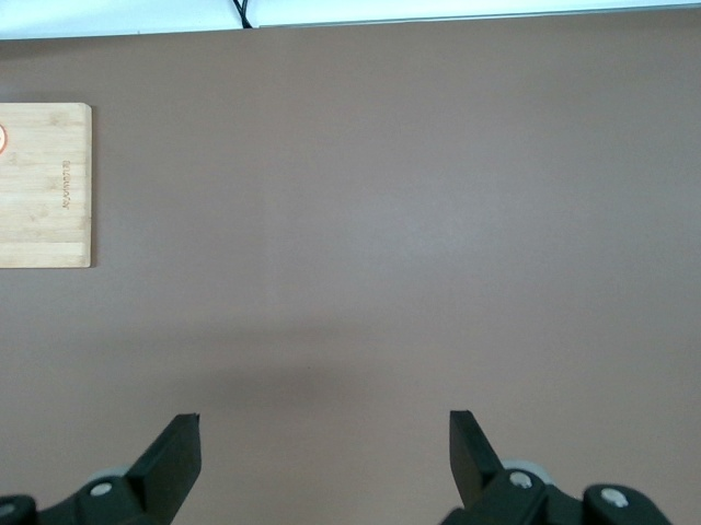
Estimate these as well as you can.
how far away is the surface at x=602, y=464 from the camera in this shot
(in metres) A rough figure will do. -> 0.60 m
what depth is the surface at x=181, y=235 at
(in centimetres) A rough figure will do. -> 61 cm
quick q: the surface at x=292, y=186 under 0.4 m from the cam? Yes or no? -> No
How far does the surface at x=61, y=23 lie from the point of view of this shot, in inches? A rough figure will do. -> 24 in
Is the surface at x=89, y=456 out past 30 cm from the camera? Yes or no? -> Yes
